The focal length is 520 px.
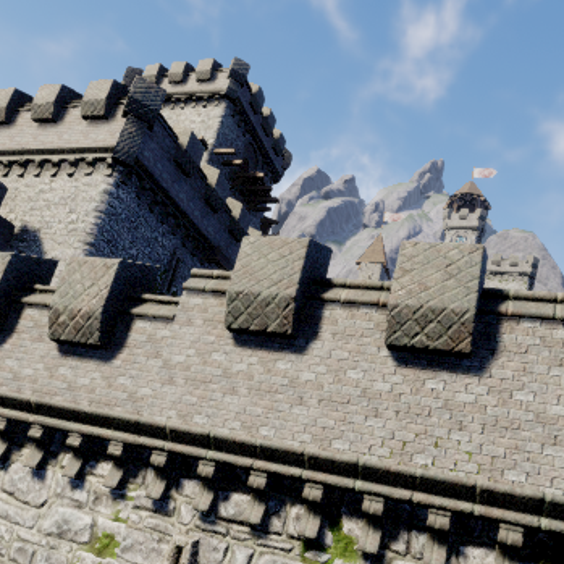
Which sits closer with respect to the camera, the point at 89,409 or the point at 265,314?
the point at 265,314

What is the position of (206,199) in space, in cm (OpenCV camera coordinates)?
(-392, -414, 2869)

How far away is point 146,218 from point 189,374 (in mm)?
16867

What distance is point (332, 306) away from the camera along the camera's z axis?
926 centimetres

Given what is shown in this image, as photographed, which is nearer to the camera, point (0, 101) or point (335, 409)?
point (335, 409)

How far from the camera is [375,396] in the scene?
8.18m

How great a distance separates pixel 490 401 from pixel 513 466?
1004 mm

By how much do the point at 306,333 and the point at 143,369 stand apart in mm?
3344

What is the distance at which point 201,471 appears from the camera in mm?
8755

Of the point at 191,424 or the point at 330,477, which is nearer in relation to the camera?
the point at 330,477

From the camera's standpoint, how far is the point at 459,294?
26.1 ft

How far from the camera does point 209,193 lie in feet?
94.2

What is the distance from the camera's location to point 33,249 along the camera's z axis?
23076 millimetres

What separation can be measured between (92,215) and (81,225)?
2.02 feet

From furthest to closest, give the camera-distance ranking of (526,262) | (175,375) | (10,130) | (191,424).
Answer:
(526,262)
(10,130)
(175,375)
(191,424)

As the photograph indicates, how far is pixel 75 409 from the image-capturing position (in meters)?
10.1

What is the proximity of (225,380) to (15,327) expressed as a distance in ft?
18.1

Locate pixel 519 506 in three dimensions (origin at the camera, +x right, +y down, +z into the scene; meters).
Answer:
(3.38, 3.20, 6.77)

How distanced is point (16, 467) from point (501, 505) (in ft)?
30.9

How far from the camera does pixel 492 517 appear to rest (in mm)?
6817

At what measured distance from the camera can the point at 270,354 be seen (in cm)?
922

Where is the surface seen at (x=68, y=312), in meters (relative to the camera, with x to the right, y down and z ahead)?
(-4.27, 0.70, 10.76)

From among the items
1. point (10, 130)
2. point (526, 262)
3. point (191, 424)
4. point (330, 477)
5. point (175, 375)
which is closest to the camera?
point (330, 477)
